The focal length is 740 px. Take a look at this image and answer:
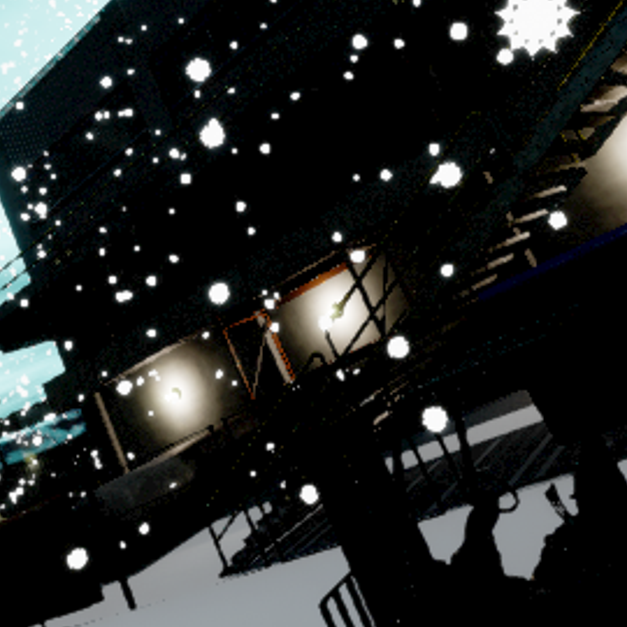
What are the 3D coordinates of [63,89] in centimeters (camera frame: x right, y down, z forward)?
(-838, -771, 2450)

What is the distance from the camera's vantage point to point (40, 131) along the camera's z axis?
25601mm

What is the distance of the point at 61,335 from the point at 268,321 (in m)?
9.18

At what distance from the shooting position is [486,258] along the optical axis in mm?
17158

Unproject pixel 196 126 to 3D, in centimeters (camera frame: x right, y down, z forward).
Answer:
(-345, -569, 2156)

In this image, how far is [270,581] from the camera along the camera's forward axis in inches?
414

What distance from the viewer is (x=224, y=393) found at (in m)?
23.2

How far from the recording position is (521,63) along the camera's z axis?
15746 millimetres

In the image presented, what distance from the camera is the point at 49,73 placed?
24.7m

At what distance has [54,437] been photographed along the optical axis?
7466 centimetres

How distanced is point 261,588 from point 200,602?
53.9 inches

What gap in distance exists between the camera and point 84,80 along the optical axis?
23.8 meters

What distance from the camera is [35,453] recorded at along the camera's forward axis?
70815mm

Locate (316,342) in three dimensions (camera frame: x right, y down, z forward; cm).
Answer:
(14, 58, 2078)

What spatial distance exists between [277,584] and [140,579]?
24.4ft
